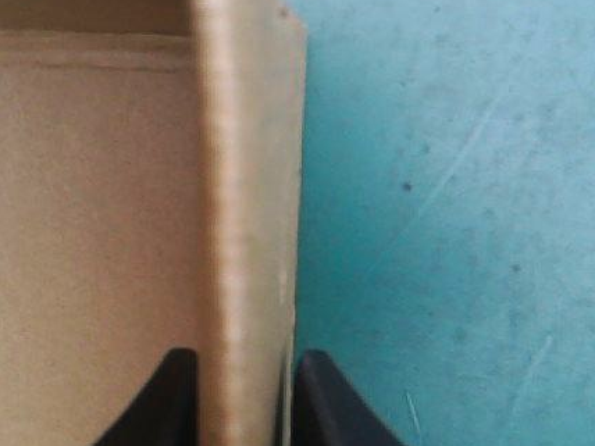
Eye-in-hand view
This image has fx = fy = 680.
Which direction and how far sideways to align the fingertips with the box at (49,129)? A rough figure will do.
left 2 inches
Going 3 inches along the direction the fingers point: short of the box at (49,129) still? True or false?
false
